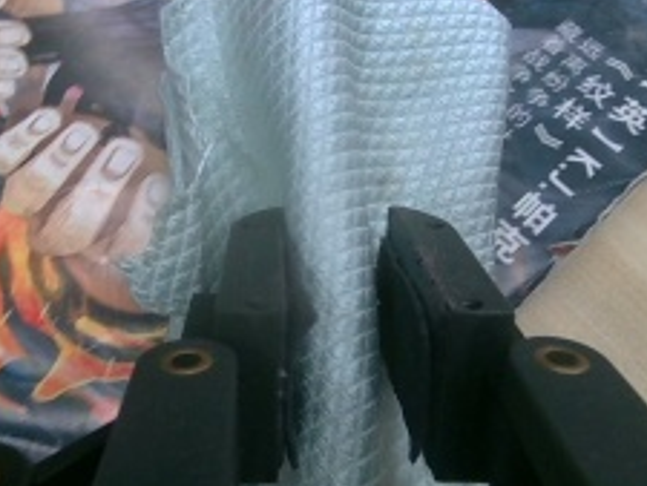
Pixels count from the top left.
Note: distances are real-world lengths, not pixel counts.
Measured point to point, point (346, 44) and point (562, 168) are 6 centimeters apart.
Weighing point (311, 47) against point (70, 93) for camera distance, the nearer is point (311, 47).
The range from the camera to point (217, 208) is 10 centimeters.
